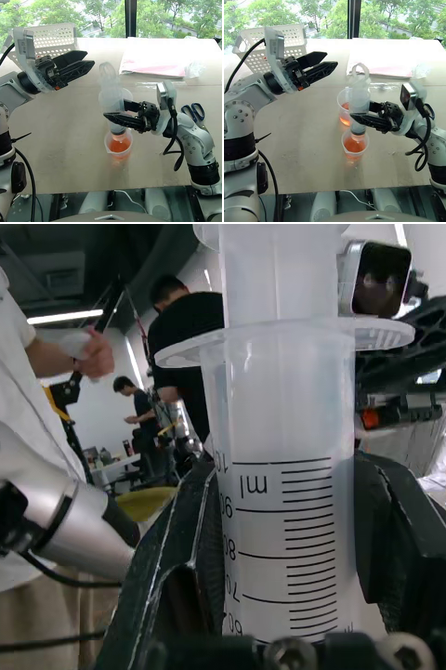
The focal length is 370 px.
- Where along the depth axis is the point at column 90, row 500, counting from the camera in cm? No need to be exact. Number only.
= 29
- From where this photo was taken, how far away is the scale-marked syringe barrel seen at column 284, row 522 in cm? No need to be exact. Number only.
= 8
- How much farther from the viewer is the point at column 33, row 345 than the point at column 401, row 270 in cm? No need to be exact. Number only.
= 71
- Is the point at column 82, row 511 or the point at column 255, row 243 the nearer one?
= point at column 255, row 243
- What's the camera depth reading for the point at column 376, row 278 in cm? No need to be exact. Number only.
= 19
